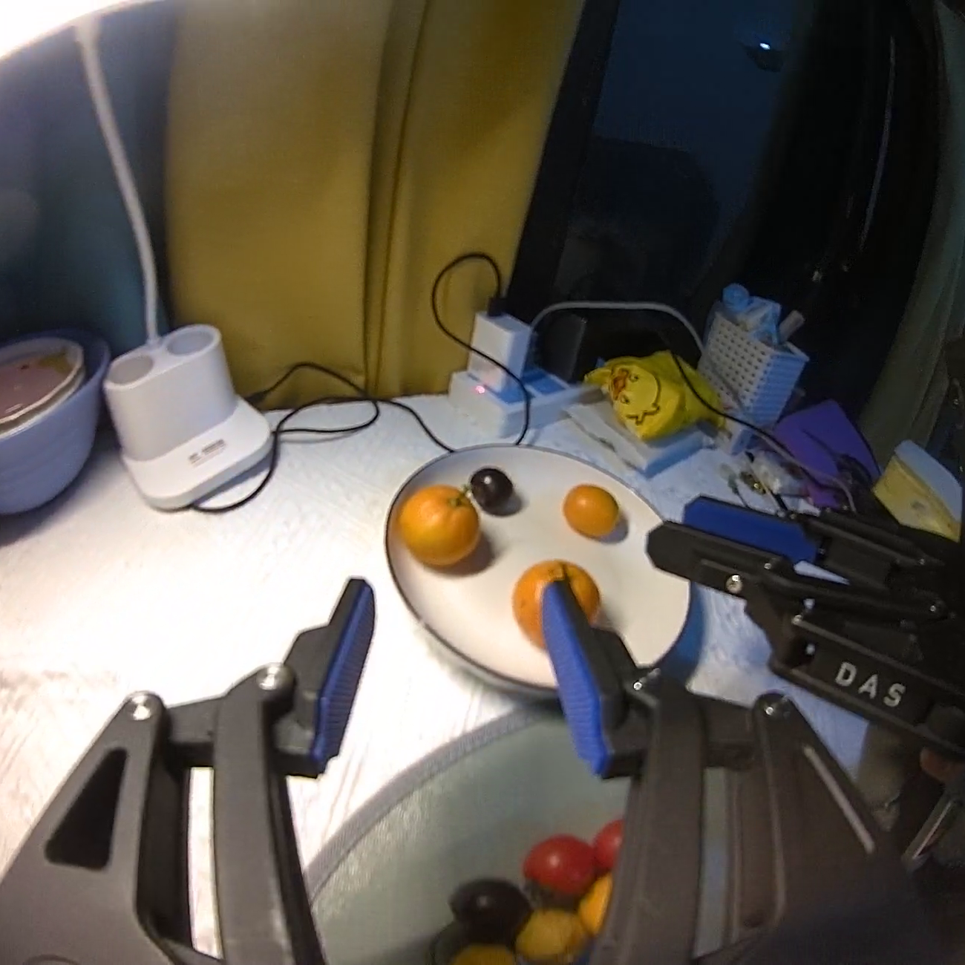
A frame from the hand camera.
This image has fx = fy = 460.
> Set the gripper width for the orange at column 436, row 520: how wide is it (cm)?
The orange at column 436, row 520: about 4.1 centimeters.
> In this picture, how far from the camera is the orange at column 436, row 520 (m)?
Somewhere near 0.230 meters.
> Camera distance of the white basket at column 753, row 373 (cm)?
Estimated at 40.0 centimeters.
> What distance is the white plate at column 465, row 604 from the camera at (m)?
That's 0.234 meters.
